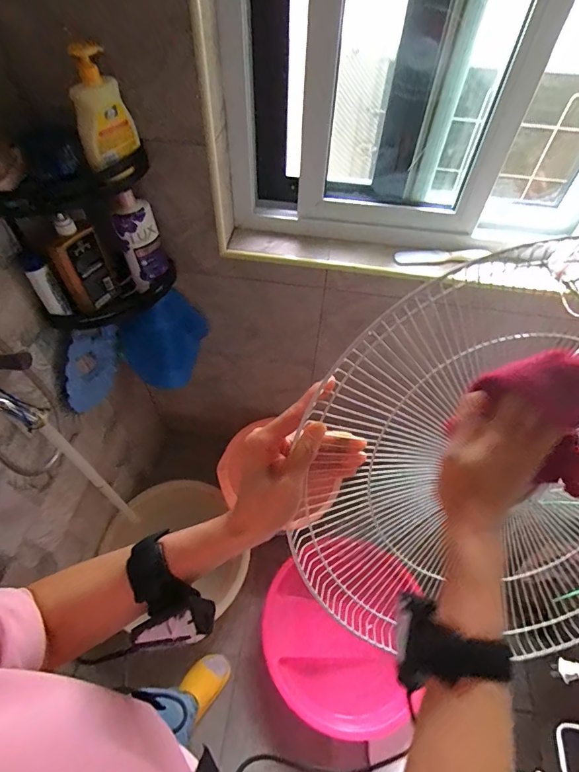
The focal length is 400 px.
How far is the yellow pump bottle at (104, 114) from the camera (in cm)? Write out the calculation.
Edge pixels: (77, 42), (117, 163)
Actual size ≈ 21.2 cm
Size in pixels = sqrt((117 - 77)^2 + (163 - 42)^2) = 127 px
Depth = focal length * actual size / size in pixels = 400 * 21.2 / 127 = 66.8 cm
